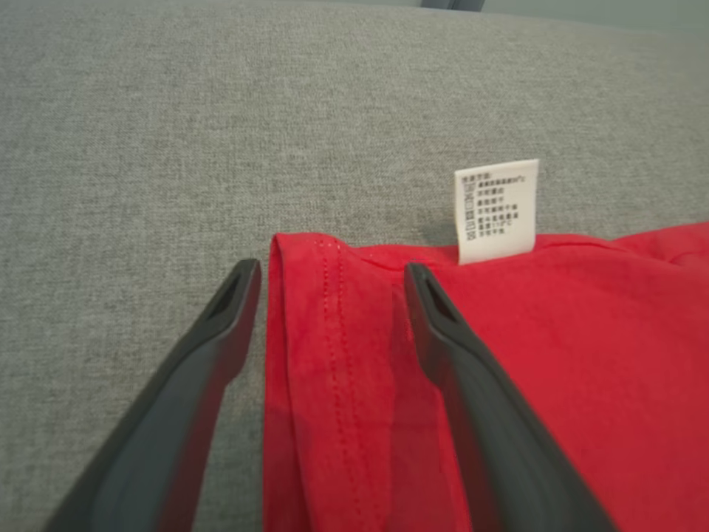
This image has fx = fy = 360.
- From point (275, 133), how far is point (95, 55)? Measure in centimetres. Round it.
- ~9 centimeters.
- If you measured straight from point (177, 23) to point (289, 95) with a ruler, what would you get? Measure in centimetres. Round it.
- ~7 centimeters.
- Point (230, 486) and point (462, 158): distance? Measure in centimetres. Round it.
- ~14 centimeters.
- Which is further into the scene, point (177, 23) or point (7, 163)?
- Point (177, 23).
